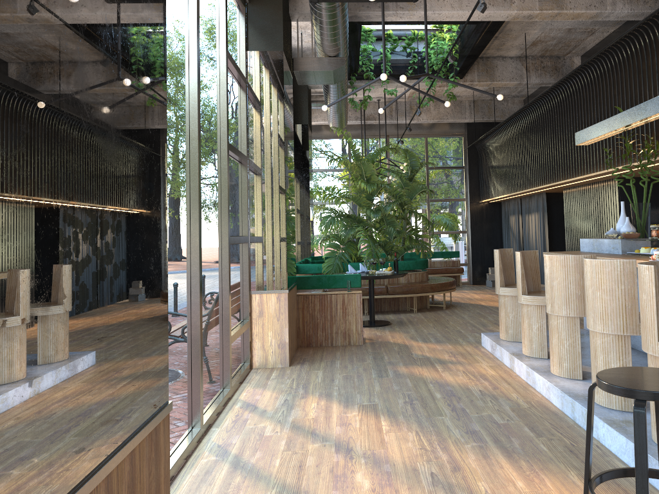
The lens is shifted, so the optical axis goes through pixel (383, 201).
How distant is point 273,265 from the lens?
5.86 meters

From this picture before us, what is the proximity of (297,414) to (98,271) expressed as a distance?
317 cm

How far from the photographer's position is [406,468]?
3.22 m

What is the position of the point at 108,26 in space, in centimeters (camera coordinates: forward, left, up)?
(151, 73, 46)

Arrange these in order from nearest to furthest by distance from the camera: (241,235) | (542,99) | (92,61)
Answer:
(92,61)
(241,235)
(542,99)

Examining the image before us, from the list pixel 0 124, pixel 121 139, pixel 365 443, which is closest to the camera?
pixel 0 124

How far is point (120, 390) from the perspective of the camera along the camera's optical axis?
1529 millimetres

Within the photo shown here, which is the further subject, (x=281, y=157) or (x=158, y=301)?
(x=281, y=157)

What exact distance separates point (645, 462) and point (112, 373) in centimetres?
187

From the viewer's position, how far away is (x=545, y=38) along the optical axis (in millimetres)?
9384

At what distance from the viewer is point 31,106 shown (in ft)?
3.70

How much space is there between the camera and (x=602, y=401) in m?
3.77

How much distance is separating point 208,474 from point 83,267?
7.74ft

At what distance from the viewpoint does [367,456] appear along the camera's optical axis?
341cm

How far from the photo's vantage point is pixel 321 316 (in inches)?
270

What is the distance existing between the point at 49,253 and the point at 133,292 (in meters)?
0.48

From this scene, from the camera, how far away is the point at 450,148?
14.4m

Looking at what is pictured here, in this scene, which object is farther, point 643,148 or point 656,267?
point 643,148

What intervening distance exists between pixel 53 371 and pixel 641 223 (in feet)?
19.2

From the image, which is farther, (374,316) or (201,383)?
(374,316)

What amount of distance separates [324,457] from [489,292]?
9256 mm

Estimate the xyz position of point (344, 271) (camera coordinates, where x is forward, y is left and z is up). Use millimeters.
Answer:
(9757, 671, -1192)

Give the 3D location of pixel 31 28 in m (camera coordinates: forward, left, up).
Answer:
(1.14, 0.70, 0.34)
